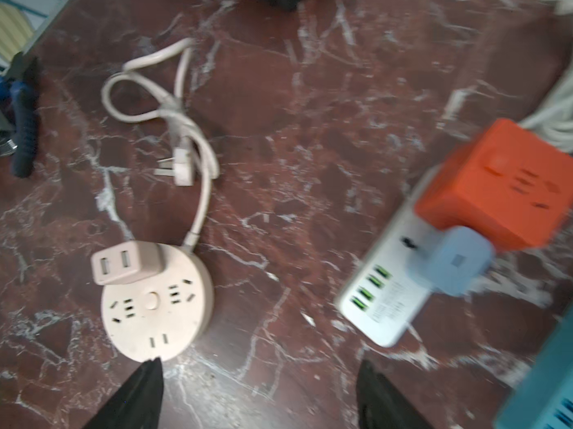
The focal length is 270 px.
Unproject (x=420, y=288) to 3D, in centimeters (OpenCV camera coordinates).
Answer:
(10.6, 5.6, 23.7)

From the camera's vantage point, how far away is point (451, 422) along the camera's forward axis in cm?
24.8

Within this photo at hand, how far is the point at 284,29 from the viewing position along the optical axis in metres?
0.317

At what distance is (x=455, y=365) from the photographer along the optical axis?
0.255 m

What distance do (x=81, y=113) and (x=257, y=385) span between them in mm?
349

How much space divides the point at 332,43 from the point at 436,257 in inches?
9.34

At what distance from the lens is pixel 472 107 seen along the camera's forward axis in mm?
295

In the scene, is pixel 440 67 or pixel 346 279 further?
pixel 440 67

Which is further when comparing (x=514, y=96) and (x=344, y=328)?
(x=514, y=96)

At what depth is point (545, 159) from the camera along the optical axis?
0.191 metres

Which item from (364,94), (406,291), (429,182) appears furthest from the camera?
(364,94)

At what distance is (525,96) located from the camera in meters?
0.296

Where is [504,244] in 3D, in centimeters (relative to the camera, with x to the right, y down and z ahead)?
(14.0, 1.9, 19.7)

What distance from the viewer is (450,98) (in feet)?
0.975

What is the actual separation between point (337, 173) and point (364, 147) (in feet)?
0.121

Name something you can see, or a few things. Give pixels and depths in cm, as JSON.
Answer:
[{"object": "blue strip", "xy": [569, 401], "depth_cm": 22.3}, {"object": "blue plug", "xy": [458, 261], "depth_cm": 19.8}, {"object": "orange cube", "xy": [501, 184], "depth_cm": 18.8}]

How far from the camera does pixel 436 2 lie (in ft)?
1.038

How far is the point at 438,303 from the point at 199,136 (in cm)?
26.3
